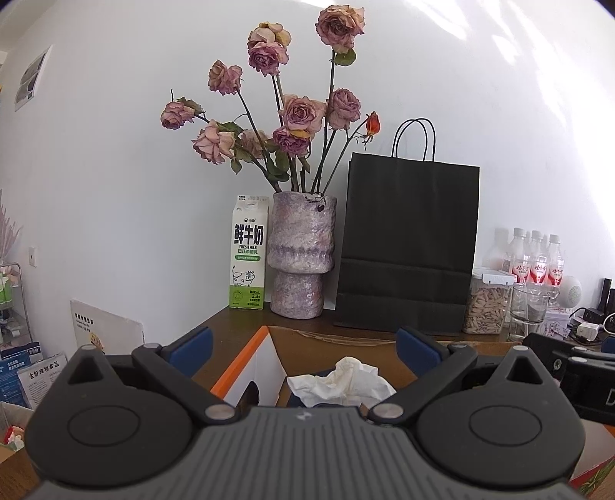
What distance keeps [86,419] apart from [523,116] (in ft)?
2.803

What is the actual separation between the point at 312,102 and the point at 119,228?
0.688 m

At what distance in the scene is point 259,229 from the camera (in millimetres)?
569

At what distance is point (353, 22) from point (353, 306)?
476 mm

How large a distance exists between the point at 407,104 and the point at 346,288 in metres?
0.438

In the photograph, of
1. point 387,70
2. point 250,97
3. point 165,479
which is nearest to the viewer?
point 165,479

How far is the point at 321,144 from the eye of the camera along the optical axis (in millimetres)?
524

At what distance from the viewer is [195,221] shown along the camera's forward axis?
69.2 cm

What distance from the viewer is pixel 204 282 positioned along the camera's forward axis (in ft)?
2.319

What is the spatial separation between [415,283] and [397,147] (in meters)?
0.278

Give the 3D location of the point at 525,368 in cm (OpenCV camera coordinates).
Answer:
(7.4, 3.7, 7.0)

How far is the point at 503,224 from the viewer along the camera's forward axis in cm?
55.3

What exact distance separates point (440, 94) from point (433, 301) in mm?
473

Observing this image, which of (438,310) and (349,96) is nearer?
(349,96)

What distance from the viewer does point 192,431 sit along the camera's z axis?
5.0 cm

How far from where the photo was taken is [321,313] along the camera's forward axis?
0.589 metres

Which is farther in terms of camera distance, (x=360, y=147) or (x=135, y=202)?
(x=135, y=202)

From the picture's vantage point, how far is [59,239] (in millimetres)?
821

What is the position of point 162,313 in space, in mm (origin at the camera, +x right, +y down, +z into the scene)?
(-414, 164, 749)

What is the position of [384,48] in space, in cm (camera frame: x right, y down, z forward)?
(19.5, -51.2, 54.8)

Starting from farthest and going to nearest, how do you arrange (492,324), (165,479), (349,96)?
1. (492,324)
2. (349,96)
3. (165,479)

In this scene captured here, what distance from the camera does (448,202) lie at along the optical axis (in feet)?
1.562

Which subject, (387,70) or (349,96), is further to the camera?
(387,70)
